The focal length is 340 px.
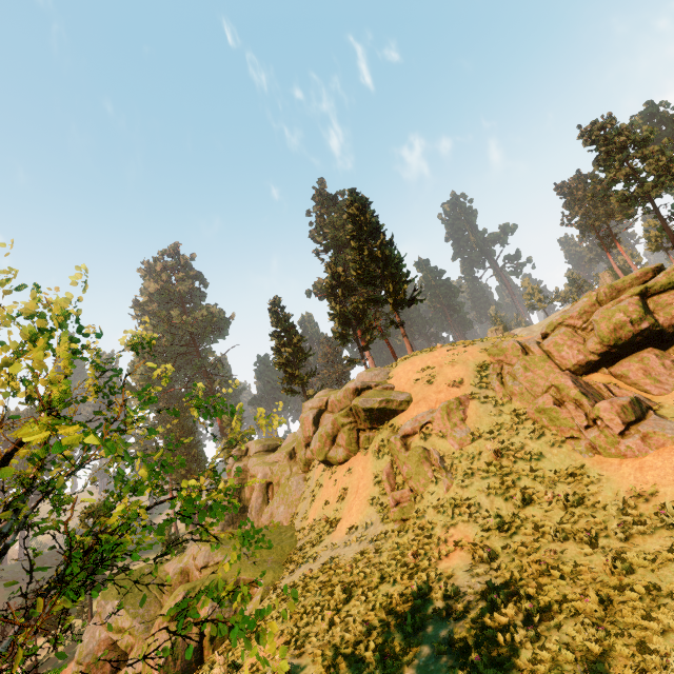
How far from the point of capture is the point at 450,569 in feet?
34.6

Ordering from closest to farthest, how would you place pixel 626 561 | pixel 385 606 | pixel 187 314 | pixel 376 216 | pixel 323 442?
1. pixel 626 561
2. pixel 385 606
3. pixel 323 442
4. pixel 376 216
5. pixel 187 314

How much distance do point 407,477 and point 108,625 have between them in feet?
40.0

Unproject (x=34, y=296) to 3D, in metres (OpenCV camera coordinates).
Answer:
(-1.86, -0.25, 2.07)

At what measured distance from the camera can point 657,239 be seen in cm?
5700

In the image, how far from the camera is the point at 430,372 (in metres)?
19.3

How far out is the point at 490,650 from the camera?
7.53m

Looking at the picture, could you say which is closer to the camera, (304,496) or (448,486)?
(448,486)

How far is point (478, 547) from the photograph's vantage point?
10883mm

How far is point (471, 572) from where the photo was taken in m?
10.1

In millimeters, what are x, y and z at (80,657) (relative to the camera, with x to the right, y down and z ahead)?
(-13364, 16712, 17562)

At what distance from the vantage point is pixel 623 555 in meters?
8.37

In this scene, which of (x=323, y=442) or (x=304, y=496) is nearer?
(x=323, y=442)

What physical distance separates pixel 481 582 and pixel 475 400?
818cm

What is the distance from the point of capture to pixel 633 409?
442 inches

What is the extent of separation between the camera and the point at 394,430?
17891mm

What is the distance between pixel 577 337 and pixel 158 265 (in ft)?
269

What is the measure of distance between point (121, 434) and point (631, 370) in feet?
56.5

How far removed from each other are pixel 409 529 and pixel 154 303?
77515 mm

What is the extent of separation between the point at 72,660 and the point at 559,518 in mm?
40387

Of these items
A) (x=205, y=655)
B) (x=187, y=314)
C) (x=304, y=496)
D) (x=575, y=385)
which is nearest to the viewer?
(x=575, y=385)

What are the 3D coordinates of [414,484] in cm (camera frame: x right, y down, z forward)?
(340, 650, 1480)

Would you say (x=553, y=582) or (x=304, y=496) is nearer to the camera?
(x=553, y=582)
